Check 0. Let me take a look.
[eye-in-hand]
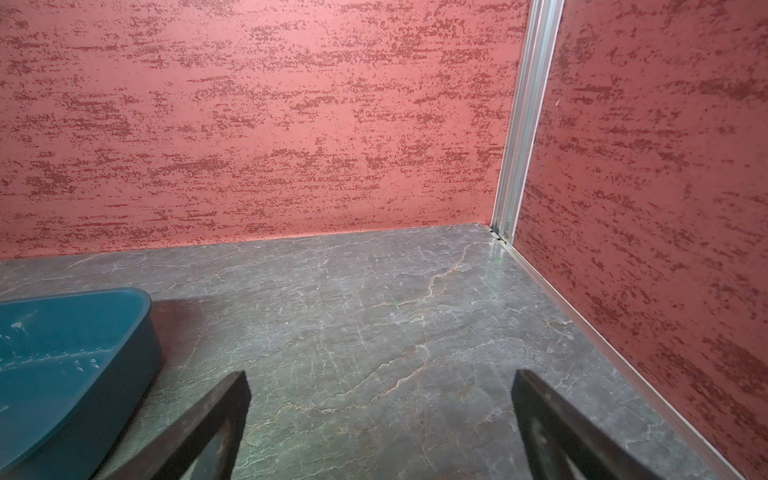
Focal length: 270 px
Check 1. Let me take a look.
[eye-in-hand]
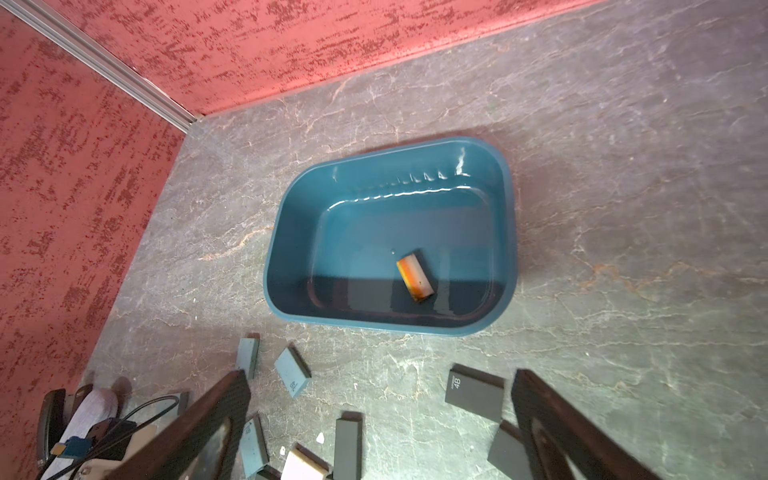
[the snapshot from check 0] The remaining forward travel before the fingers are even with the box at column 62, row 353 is 133 mm.
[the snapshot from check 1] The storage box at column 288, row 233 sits 317 mm from the camera.
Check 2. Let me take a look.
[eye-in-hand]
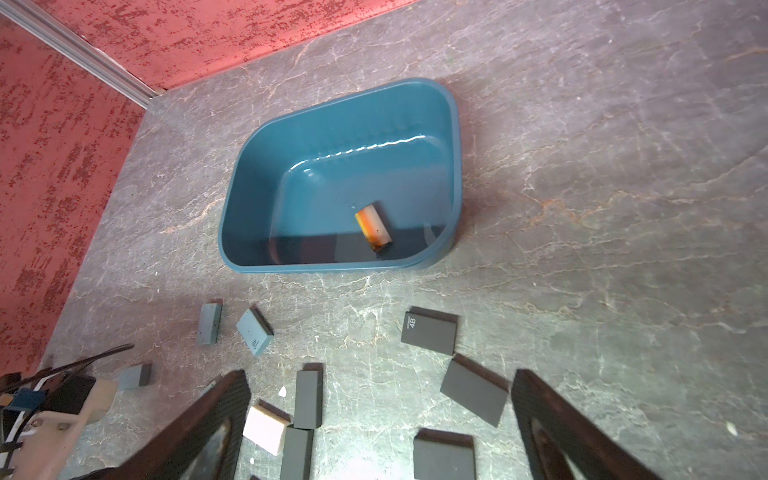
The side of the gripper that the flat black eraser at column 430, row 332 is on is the right.
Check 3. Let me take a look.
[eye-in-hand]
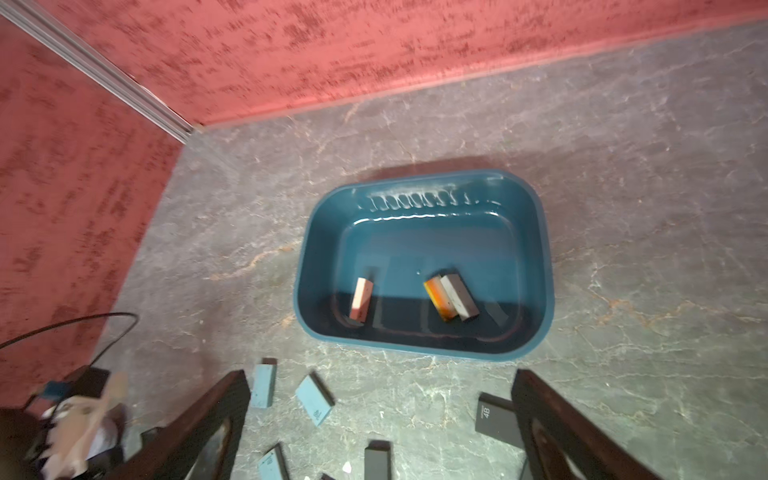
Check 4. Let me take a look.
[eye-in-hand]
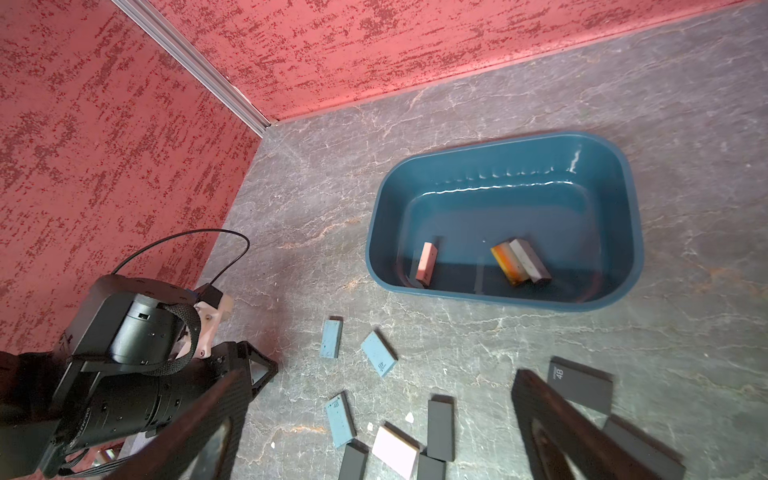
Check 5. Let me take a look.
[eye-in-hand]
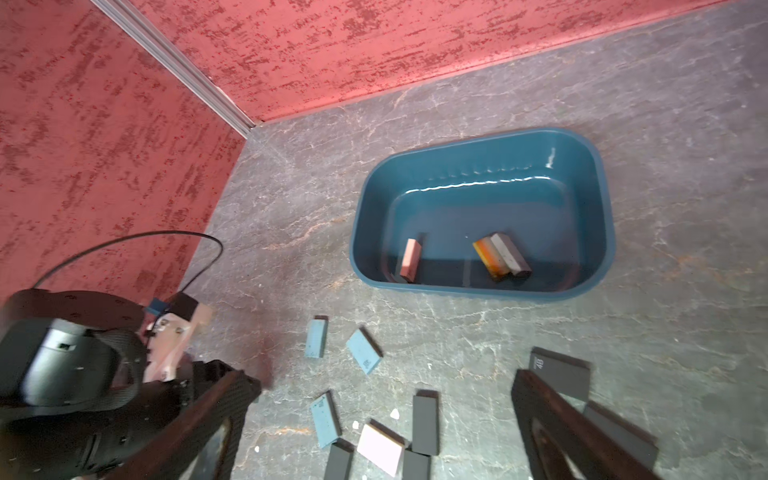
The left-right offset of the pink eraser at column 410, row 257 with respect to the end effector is 35 mm right.
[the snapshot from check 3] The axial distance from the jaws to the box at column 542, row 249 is 133 mm.
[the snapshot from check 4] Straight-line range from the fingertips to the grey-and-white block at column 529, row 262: 229 mm.
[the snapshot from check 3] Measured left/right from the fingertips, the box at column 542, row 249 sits 134 mm right.
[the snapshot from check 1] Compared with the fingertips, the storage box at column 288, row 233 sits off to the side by 109 mm left.
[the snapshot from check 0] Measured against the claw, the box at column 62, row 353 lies left.
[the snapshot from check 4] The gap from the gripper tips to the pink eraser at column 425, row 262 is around 231 mm.
